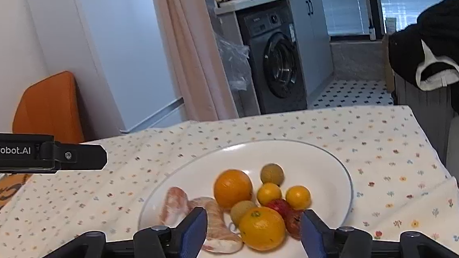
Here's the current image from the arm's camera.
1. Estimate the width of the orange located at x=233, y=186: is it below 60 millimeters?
Yes
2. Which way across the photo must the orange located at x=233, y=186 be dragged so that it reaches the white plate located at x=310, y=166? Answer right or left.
Right
